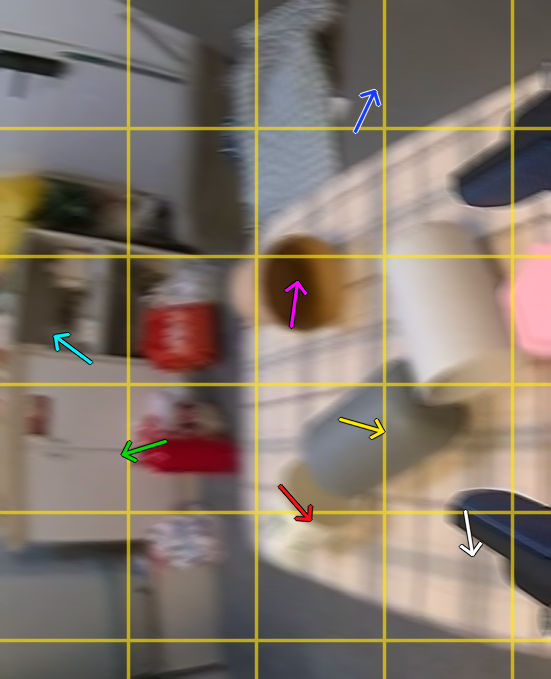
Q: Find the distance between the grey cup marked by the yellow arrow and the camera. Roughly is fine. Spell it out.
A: Thirty centimetres.
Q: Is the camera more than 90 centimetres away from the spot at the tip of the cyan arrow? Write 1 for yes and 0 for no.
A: 1
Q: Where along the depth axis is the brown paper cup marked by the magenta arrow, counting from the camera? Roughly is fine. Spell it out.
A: Fifty-one centimetres.
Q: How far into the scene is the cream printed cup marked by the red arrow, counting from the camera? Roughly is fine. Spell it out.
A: Thirty-six centimetres.
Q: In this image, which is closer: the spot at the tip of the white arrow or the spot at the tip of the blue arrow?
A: The spot at the tip of the white arrow.
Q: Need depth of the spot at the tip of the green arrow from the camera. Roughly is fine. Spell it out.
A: One hundred eighty centimetres.
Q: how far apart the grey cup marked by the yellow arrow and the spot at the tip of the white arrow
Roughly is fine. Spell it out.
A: Eleven centimetres.
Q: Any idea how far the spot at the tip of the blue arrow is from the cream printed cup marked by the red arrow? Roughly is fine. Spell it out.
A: Seventy centimetres.
